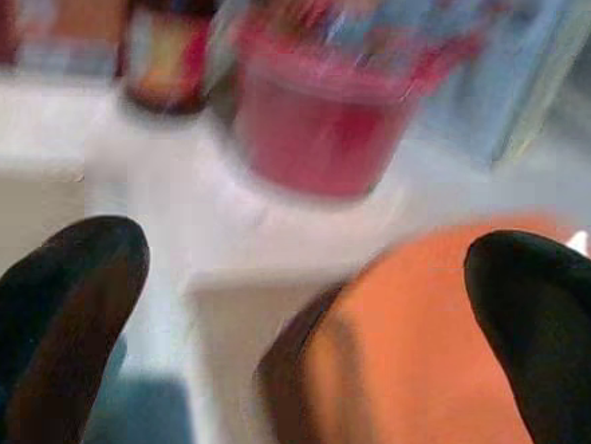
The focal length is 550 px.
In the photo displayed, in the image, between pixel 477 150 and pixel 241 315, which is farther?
pixel 477 150

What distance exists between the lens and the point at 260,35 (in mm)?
305

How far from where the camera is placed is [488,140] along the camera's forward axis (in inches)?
16.19

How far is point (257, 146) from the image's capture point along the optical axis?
0.331m

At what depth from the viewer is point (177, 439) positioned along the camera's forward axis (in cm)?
19.6

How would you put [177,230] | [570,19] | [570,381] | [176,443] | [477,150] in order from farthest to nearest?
[477,150] → [570,19] → [177,230] → [176,443] → [570,381]

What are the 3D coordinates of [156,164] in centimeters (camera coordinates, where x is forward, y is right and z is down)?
(33.2, -8.7, -3.5)

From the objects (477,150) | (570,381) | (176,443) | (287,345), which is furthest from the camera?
(477,150)

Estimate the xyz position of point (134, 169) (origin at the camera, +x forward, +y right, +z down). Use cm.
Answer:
(32.2, -9.7, -3.1)

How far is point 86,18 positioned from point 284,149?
0.544ft

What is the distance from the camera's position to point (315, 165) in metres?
0.314

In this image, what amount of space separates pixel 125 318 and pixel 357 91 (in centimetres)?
20.8

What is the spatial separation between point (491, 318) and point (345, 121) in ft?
0.672

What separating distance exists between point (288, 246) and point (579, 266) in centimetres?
22.1

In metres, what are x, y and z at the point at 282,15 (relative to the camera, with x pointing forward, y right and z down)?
(0.331, -0.008, -0.127)

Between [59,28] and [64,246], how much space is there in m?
0.327

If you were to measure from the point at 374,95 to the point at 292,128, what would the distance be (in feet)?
0.162

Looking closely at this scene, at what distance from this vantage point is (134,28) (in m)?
0.345

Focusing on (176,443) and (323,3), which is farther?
(323,3)

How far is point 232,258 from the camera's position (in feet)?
0.916

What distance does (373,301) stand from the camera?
0.200 metres

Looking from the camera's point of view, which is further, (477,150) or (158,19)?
(477,150)

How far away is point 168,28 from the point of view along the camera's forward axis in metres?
0.330
